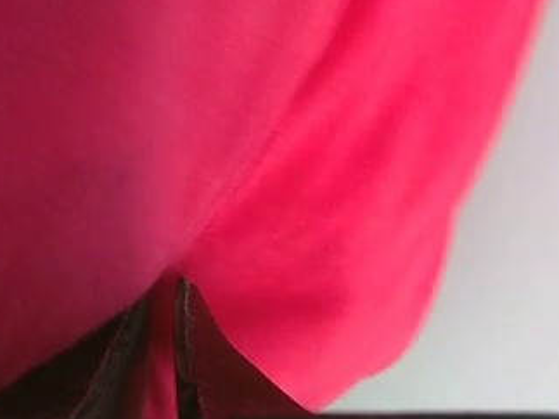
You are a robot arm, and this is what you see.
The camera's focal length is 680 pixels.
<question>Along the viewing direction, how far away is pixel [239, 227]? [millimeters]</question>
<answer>Estimated at 163 millimeters.</answer>
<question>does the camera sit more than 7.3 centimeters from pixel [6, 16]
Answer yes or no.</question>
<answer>Yes</answer>
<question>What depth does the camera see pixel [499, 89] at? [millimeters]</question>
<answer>Depth: 210 millimeters.</answer>
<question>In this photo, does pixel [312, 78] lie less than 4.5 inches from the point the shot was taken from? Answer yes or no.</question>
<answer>No</answer>
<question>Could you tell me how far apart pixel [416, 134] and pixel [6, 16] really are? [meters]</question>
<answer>About 0.117 meters.</answer>
